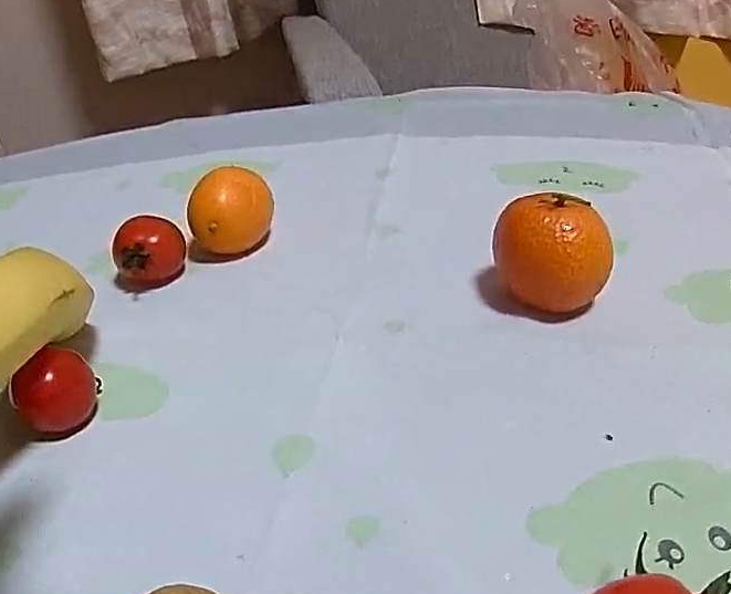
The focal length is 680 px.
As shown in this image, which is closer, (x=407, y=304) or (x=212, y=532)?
(x=212, y=532)

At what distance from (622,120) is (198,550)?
35.7 cm

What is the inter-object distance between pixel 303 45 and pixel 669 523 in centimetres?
72.3

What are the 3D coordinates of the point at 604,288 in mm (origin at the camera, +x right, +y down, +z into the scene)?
(85, -6, 230)

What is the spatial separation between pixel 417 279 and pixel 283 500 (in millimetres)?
112

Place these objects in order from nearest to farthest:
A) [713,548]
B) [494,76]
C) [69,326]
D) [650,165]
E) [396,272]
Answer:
[713,548] < [69,326] < [396,272] < [650,165] < [494,76]

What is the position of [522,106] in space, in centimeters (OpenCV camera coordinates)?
(10.2, -12.1, 41.0)

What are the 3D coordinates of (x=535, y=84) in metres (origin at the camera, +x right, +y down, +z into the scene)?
(0.169, -0.205, 0.616)

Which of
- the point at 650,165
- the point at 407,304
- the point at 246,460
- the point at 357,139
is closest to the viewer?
the point at 246,460

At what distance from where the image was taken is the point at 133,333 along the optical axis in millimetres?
230

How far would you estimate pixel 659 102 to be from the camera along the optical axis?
0.41 meters

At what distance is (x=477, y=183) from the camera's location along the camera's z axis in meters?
0.32

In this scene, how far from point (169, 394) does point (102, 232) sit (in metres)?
0.15

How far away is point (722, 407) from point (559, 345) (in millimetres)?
54

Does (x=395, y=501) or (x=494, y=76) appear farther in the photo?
(x=494, y=76)

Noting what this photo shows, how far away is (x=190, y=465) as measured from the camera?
16.7 centimetres

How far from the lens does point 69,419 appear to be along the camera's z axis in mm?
176

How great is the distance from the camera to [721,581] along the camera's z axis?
0.12 metres

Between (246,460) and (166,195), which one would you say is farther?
(166,195)

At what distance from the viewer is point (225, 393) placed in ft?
0.63

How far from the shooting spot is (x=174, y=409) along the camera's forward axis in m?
0.19

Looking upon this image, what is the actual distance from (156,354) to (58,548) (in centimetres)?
8.4

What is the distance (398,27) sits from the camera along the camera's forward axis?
950mm
